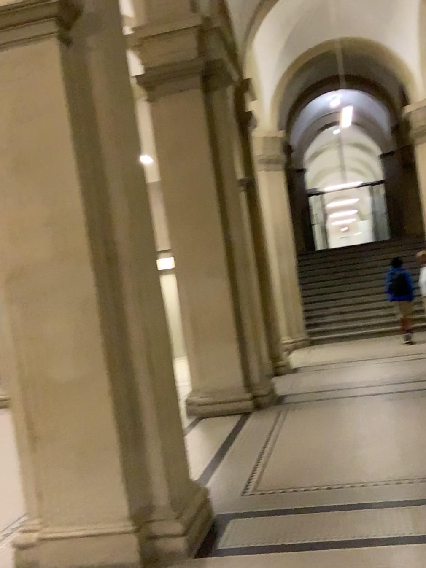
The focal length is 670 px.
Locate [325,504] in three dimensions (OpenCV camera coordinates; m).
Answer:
(0.75, 1.46, 4.37)

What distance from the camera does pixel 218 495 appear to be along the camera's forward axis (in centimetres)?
483

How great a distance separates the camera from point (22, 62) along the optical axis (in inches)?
152

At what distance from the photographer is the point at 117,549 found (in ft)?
12.5

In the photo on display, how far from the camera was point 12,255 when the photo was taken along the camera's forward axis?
391cm

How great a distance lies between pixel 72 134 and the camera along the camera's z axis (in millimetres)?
3863

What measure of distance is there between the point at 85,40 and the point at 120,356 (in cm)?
184

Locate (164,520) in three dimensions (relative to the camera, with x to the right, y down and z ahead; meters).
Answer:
(-0.29, 1.40, 3.92)

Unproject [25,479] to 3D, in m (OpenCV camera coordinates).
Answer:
(-1.11, 1.16, 3.97)

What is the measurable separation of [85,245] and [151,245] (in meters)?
0.54

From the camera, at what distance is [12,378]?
3958mm

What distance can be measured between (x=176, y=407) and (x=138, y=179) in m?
1.48

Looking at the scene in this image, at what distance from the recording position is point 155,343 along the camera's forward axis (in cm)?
413

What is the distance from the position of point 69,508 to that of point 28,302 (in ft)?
3.97

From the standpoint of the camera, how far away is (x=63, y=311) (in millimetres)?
3829

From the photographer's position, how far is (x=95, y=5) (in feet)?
13.3
